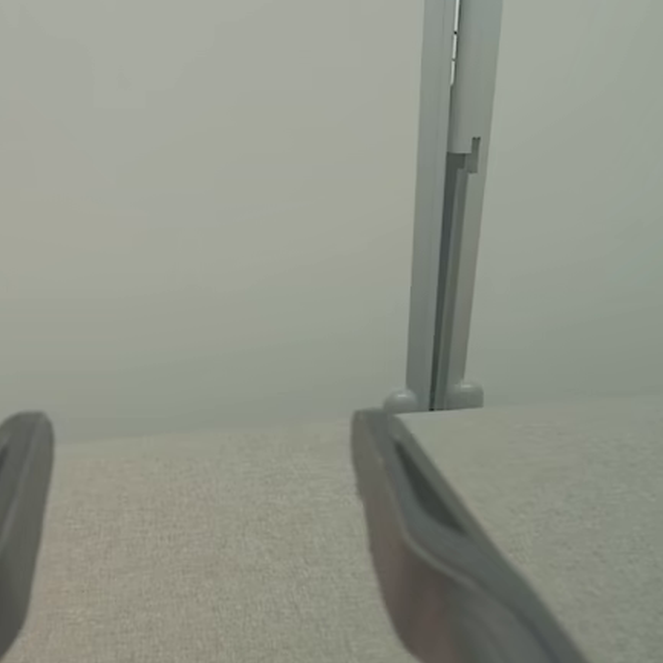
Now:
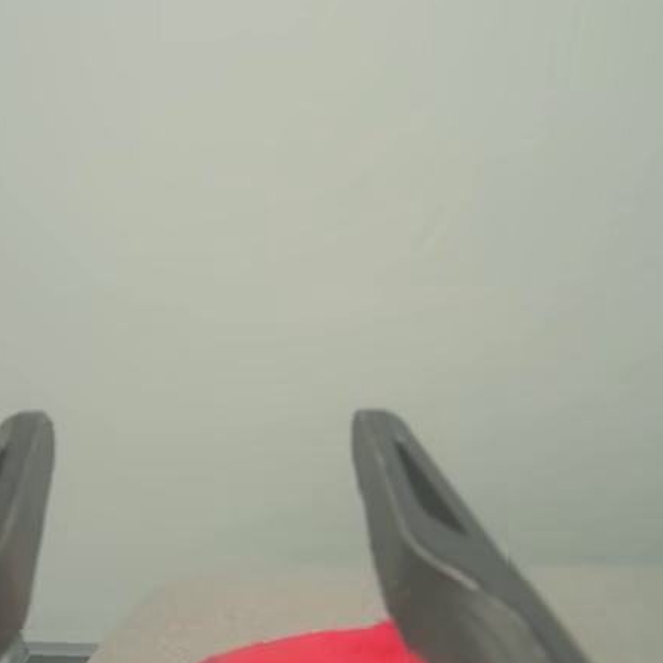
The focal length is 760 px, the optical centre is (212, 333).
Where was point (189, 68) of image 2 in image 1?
out of view
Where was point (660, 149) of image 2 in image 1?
[233, 36]
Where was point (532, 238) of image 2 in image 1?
[117, 121]
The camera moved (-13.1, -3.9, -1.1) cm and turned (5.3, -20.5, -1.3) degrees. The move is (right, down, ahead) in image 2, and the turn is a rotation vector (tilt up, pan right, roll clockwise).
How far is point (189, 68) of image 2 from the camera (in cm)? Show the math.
Match in image 1: out of view, so can't triangulate
Estimated depth ≈ 73.3 cm
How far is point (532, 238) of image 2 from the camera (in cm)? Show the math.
Match in image 1: (117, 121)
Lens distortion: small
Corrected for the turn = (117, 121) rotated by (-5.3, 20.5, 1.3) degrees = (396, 193)
Parallax in x = 396 - 532 = -136 px
Pixels from centre = 396 - 212 = 184 px
Depth = (focal length × move right - pixels from centre × move ahead) / parallax = (760 × (-13.1) - 184 × (-1.1)) / (-136) = (-9956 - (-202.4)) / (-136) = -9753.6 / (-136) = 71.7 cm
